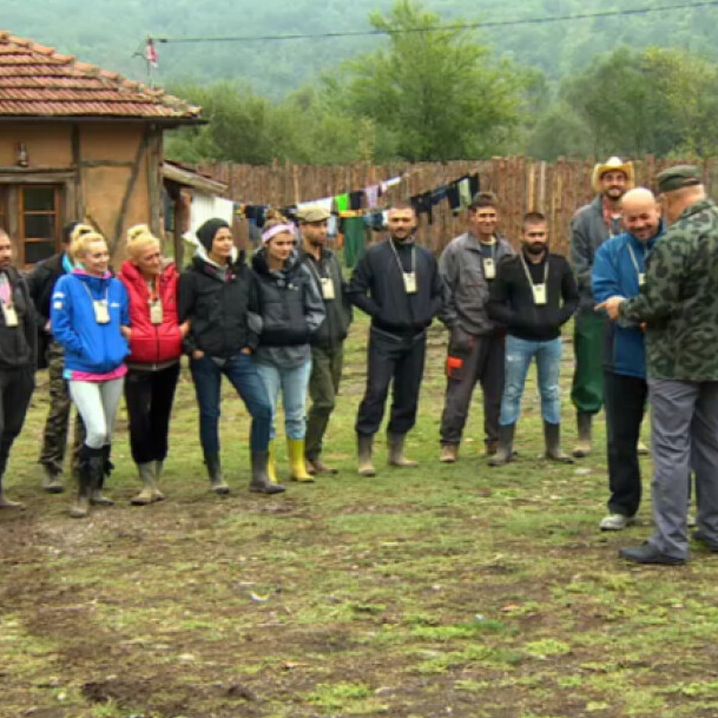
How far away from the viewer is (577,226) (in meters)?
10.7

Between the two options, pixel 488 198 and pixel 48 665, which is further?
pixel 488 198

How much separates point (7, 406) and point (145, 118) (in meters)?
8.59

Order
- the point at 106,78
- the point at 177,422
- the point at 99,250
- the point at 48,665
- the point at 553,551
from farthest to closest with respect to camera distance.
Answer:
the point at 106,78 → the point at 177,422 → the point at 99,250 → the point at 553,551 → the point at 48,665

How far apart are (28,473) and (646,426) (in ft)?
16.9

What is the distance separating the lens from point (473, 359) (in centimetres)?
1100

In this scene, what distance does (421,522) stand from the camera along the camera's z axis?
346 inches

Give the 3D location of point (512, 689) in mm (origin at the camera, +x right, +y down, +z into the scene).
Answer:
(590, 1271, 5633)

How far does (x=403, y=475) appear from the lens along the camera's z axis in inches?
416

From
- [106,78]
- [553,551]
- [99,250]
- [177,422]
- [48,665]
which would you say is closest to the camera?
[48,665]

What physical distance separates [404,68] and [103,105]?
4054 centimetres

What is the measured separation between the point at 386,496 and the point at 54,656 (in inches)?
148

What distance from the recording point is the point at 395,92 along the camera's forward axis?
5719cm

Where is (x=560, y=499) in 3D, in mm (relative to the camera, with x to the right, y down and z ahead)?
(1307, 910, 9485)

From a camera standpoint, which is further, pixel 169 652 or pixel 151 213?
pixel 151 213

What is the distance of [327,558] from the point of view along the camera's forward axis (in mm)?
7968

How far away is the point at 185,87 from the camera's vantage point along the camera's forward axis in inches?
2504

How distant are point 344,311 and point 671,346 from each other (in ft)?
11.6

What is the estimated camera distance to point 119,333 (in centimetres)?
935

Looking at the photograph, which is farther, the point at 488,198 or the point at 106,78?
the point at 106,78

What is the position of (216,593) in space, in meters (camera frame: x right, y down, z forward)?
(-0.71, 1.17, 7.26)

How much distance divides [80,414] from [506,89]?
48.7 metres

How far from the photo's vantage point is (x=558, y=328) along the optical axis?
10657mm
